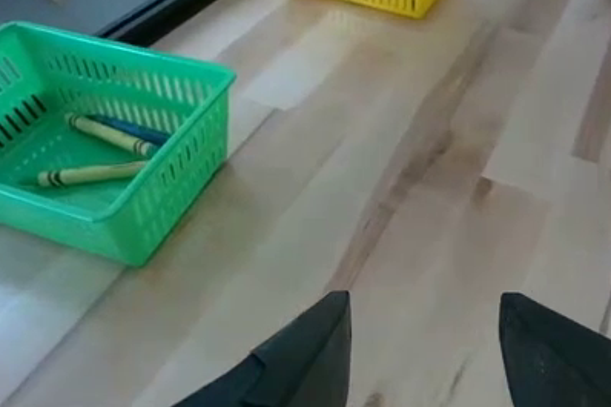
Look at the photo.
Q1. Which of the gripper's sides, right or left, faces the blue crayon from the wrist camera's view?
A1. left

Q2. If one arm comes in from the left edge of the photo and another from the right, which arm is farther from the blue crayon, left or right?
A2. right

